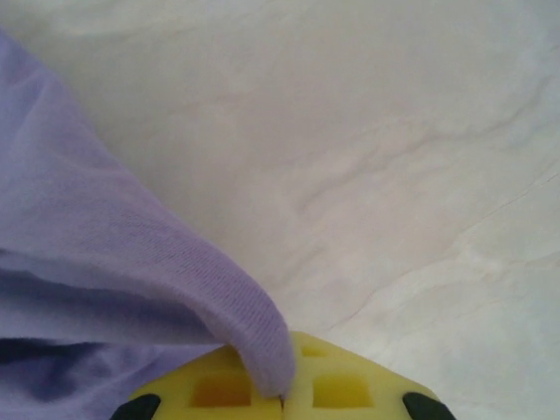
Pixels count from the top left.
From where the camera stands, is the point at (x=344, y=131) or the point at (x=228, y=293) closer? Pretty sure it's the point at (x=228, y=293).
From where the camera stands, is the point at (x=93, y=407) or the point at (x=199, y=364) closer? Pretty sure it's the point at (x=199, y=364).
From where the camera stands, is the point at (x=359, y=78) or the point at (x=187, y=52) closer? Pretty sure it's the point at (x=187, y=52).
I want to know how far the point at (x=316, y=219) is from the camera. Around 190 millimeters.
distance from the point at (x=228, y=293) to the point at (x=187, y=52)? Estimated: 131 millimeters.
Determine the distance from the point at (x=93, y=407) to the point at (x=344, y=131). Around 161 millimeters, point to point.
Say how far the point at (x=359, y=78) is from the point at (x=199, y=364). Best guess: 162 millimeters.
